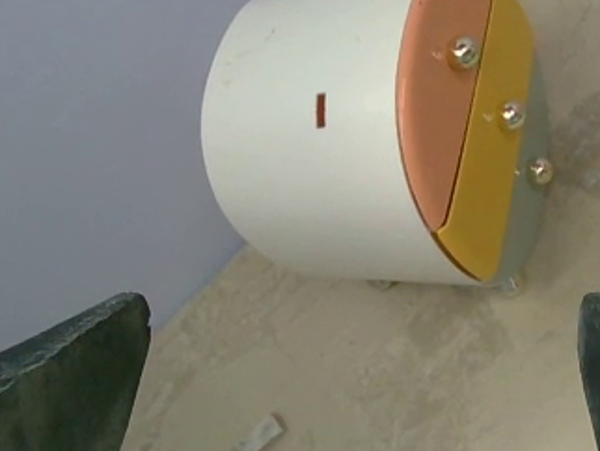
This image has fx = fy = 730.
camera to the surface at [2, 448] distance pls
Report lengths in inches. About 4.0 inches
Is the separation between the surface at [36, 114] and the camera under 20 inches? Nope
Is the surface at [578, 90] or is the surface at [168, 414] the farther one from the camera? The surface at [168, 414]
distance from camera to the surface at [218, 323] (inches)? About 30.1 inches
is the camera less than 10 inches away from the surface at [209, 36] Nope
